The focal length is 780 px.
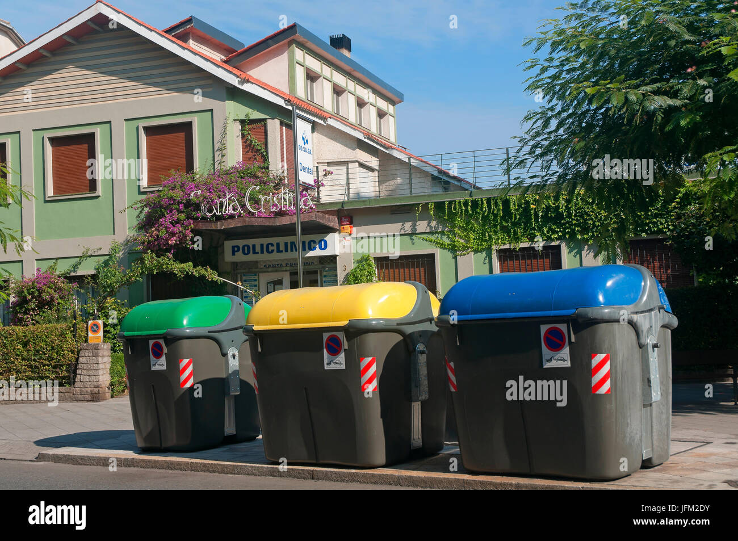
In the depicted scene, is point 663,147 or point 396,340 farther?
point 663,147

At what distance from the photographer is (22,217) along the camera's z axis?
22062 mm

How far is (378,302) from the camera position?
777cm

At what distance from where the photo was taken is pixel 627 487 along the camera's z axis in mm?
6188

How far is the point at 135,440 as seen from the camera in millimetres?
10742

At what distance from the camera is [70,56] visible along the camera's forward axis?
2206cm

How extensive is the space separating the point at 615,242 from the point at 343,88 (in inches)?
697

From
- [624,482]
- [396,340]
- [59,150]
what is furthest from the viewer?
[59,150]

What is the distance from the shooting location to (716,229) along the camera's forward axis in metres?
13.1

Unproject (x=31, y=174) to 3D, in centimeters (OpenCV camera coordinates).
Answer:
(-950, -270, 2200)

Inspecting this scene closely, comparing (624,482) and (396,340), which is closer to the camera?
(624,482)

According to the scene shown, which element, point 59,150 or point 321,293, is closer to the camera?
point 321,293

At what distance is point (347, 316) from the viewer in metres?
7.69

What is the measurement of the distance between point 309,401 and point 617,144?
631 centimetres

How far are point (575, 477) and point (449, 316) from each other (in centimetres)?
174

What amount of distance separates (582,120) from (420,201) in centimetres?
734

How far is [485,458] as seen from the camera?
695cm

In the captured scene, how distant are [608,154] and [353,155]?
13.6m

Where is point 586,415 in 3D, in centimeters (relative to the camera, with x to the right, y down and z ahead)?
(179, 119, 644)

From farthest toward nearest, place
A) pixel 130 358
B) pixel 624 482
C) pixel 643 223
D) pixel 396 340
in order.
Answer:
pixel 643 223
pixel 130 358
pixel 396 340
pixel 624 482

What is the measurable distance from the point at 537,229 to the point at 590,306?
1208 centimetres

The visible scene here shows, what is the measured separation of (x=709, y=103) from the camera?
1023 cm

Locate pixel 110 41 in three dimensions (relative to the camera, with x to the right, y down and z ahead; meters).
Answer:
(-7.19, -6.36, 21.75)
